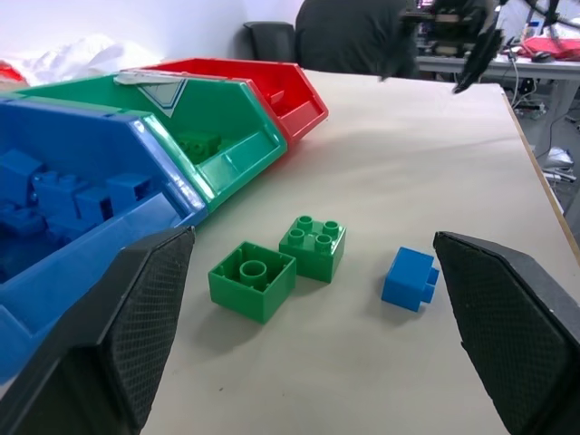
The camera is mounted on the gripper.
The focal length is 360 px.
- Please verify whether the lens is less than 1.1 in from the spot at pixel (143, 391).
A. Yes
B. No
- B
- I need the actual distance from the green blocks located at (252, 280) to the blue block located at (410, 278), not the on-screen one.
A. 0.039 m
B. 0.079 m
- B
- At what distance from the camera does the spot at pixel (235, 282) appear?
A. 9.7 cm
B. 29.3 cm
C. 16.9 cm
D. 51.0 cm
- C
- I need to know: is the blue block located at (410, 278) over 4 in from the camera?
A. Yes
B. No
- A
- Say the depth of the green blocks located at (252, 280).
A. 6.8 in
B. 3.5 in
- A
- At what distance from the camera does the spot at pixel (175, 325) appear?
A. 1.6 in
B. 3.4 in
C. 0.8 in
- B
